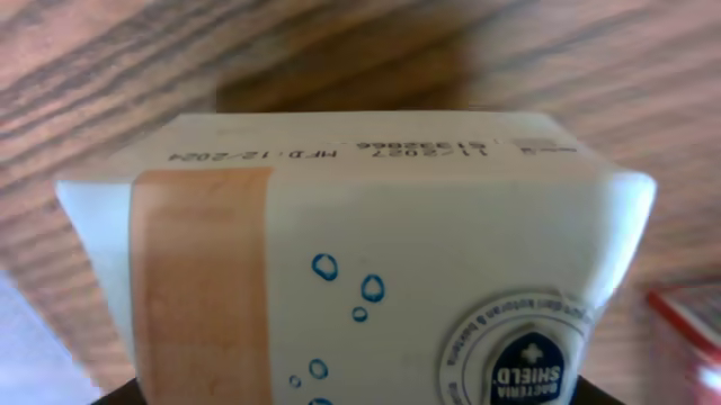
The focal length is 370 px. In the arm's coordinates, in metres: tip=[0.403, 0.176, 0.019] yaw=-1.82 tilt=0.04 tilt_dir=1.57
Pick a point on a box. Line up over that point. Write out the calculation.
Box: at (352, 258)
Spot straight below the gripper: (359, 280)
Gap right in the picture ≈ 0.000 m
Gap up in the picture ≈ 0.041 m
Picture right, in the arm's axes = (cos(yaw), sin(yaw)) = (cos(-1.82), sin(-1.82)) = (-0.247, -0.969)
Picture up, in the arm's axes = (-sin(yaw), cos(yaw)) = (0.969, -0.247)
Move = gap right × picture right + gap up × picture up = 0.000 × (-0.247, -0.969) + 0.041 × (0.969, -0.247) = (0.040, -0.010) m
Goal = tip + move = (0.403, 0.176) + (0.040, -0.010) = (0.443, 0.166) m
Distance to move = √(0.040² + (-0.010)²) = 0.041 m
Lined up to begin with (within 0.02 m)? 0.041 ≥ 0.02, so no
